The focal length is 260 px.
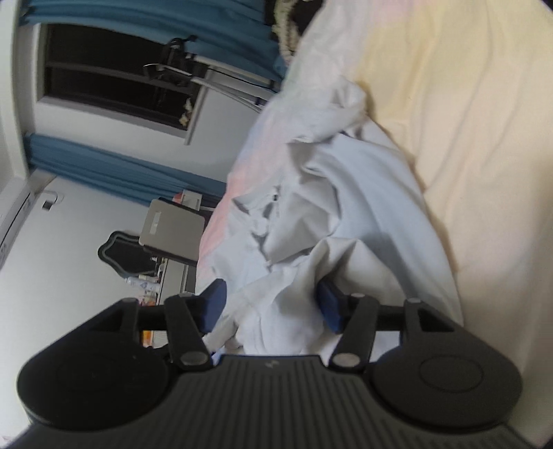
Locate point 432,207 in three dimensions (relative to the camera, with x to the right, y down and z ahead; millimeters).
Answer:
(100, -10, 137)

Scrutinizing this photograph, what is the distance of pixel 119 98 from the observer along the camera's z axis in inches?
59.71

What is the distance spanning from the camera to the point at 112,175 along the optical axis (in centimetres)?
179.8

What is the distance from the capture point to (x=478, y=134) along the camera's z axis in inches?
4.26

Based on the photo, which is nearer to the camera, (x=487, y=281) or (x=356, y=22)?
(x=487, y=281)

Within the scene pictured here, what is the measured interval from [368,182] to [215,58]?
119.4 cm

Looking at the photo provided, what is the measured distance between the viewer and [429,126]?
149mm

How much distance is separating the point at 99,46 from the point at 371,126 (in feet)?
6.261

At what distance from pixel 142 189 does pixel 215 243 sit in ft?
5.284

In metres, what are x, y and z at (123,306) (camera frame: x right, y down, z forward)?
(-0.052, 0.029, 0.076)

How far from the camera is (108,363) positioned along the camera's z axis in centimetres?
4.7

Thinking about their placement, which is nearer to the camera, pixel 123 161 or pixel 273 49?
pixel 273 49

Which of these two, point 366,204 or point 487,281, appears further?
point 366,204

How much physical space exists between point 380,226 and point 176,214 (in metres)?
1.361

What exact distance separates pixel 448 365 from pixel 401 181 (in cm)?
13.4

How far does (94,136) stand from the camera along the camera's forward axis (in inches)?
63.07

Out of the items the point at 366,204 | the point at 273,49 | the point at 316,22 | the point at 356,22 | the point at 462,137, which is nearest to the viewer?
the point at 462,137

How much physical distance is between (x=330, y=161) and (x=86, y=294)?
182.6 cm

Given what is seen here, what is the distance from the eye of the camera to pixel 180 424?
0.036 metres

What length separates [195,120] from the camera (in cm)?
161.2

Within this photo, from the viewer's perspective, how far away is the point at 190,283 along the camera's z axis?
1463 mm

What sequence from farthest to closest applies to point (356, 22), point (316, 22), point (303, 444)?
1. point (316, 22)
2. point (356, 22)
3. point (303, 444)

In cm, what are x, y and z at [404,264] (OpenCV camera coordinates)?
(7.8, 2.4, 13.5)
